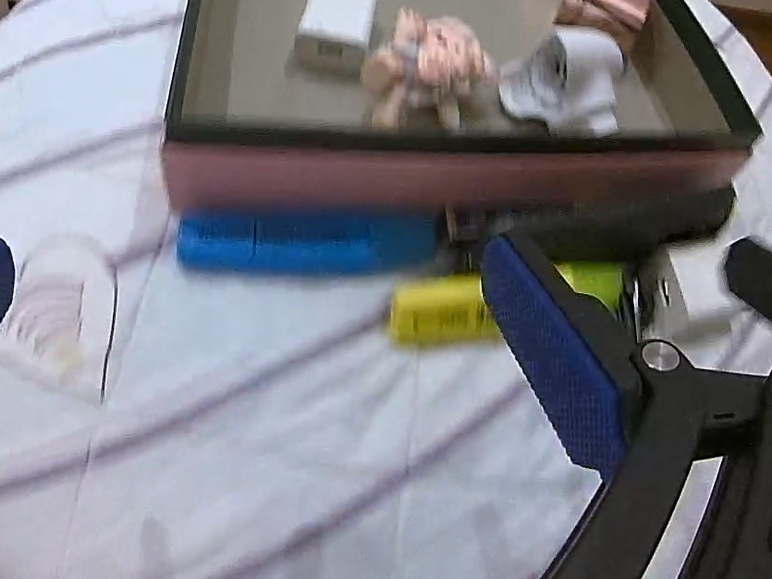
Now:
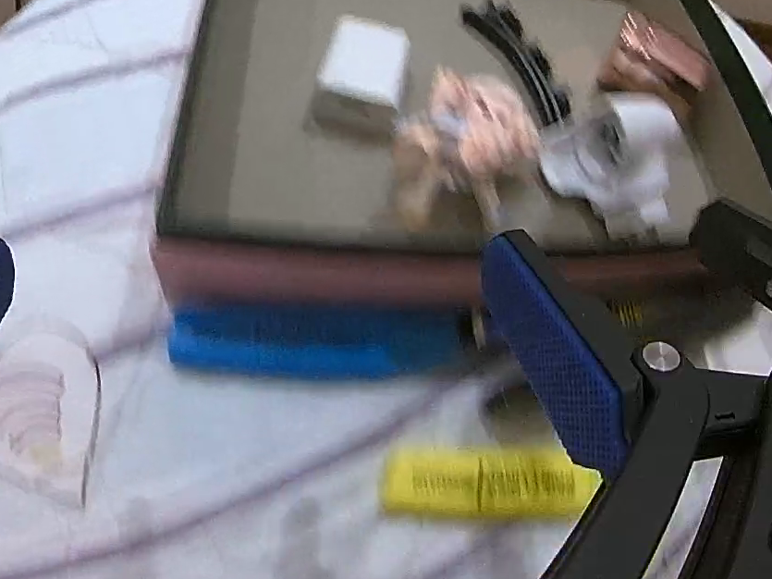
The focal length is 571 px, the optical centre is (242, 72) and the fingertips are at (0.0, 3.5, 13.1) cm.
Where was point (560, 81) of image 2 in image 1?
[515, 26]
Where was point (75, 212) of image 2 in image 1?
[88, 146]
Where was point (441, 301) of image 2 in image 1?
[417, 203]
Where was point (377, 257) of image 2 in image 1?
[359, 149]
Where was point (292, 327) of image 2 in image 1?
[286, 227]
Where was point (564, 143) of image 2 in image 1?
[519, 73]
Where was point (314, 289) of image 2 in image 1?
[305, 187]
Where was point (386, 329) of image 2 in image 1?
[369, 225]
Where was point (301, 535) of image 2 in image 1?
[305, 415]
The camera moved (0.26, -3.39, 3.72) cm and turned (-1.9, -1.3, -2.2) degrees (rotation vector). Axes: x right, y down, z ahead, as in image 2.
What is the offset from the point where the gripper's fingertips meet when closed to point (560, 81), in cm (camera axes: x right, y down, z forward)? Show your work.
Match in image 1: (515, 26)
Lens distortion: significant, but it mostly cancels in the depth
With the camera's turn undone = (515, 26) rotated by (1.9, 1.3, 2.2) degrees = (534, 17)
Shift in y = 17 - 81 = -64 px
Pixels from centre = 17 - 72 = -55 px
Depth = (focal length * move down - pixels from centre * move ahead) / shift = (571 * (-3.39) - (-55) * 3.72) / (-64) = (-1935.69 - (-204.6)) / (-64) = -1731.09 / (-64) = 27.0 cm
Right of the camera ~ 17.0 cm
Down from the camera ~ 0.5 cm
Offset = (right, down, depth) - fingertips = (17.0, 0.5, 27.0) - (0.0, 3.5, 13.1) = (17.0, -3.0, 13.9) cm
Between the fingers? no
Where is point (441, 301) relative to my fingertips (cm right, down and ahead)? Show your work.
Match in image 1: (417, 203)
Lens distortion: too large to triangulate
Depth ~ 17.8 cm
Right of the camera ~ 6.9 cm
Down from the camera ~ 7.9 cm
Offset = (right, down, depth) - fingertips = (6.9, 7.9, 17.8) - (0.0, 3.5, 13.1) = (6.9, 4.4, 4.7) cm
Between the fingers? no
